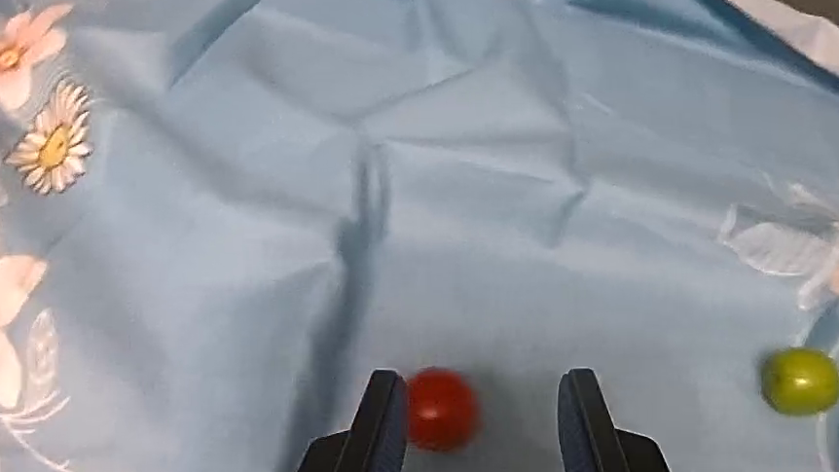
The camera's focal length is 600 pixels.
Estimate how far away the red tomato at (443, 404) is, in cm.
22.4
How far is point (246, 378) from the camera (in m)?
0.20
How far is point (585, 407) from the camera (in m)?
0.10
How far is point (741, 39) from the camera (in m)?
0.52
